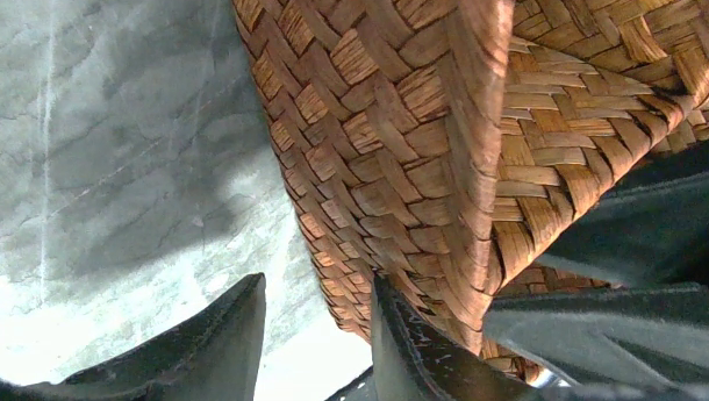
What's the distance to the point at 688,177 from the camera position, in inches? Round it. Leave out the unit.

6

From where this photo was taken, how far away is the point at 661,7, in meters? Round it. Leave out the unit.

0.14

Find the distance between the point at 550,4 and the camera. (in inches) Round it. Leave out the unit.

6

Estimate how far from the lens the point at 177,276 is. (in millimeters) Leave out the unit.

153

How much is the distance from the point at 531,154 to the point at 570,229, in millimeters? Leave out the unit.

59

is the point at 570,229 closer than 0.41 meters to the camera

Yes

